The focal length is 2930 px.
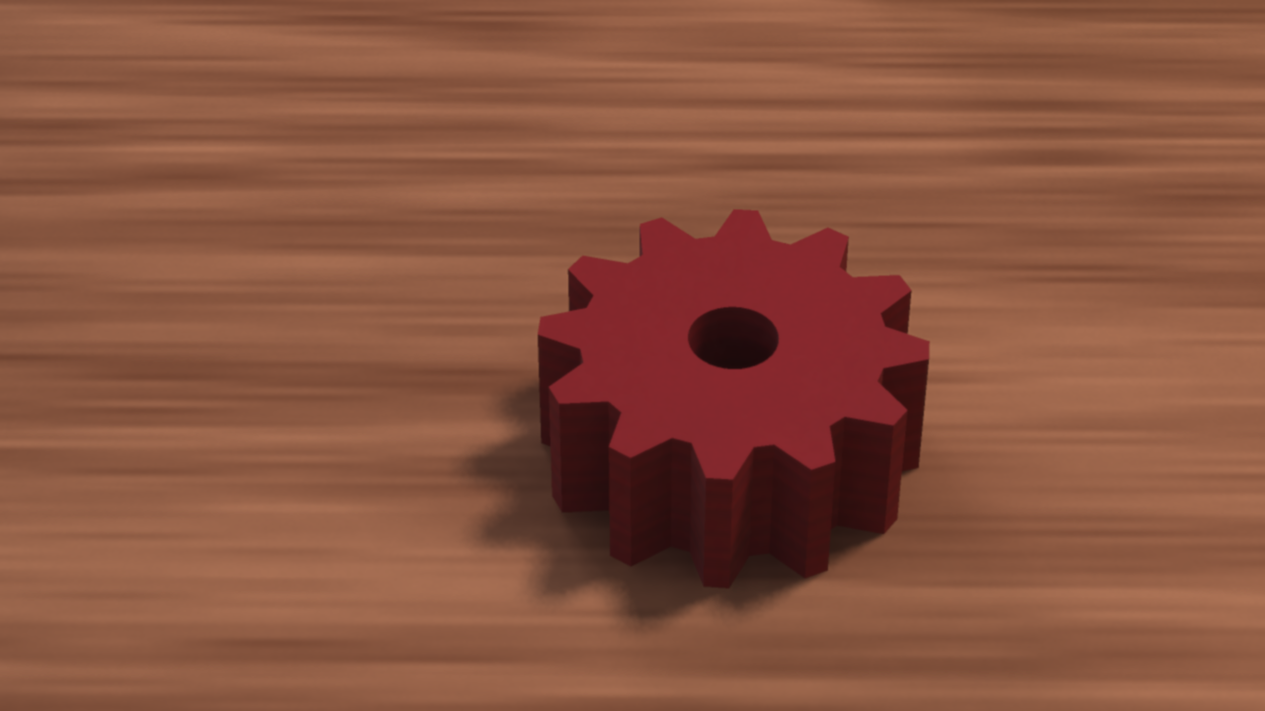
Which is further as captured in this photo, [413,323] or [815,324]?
[413,323]

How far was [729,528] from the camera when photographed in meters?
0.393

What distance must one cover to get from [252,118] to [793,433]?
12.7cm

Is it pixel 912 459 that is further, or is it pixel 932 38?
pixel 932 38

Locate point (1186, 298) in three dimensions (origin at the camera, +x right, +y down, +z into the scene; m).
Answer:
(0.084, -0.009, 0.443)

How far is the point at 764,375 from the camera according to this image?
0.400 metres

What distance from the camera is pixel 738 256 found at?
41.8 centimetres

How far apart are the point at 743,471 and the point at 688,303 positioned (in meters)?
0.032

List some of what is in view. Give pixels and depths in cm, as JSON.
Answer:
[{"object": "gear", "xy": [731, 396], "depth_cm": 39.7}]

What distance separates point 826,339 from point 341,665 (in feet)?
0.263

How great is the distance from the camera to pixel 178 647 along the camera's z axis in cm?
39.4

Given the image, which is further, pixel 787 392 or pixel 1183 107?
pixel 1183 107

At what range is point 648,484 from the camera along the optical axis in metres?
0.395

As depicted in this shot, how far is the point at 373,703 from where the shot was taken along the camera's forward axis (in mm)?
386

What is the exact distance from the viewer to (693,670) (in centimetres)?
39.1

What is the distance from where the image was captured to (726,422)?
1.292 feet

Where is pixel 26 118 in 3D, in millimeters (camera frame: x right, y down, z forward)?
(-98, -39, 475)

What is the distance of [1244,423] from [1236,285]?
1.17 inches
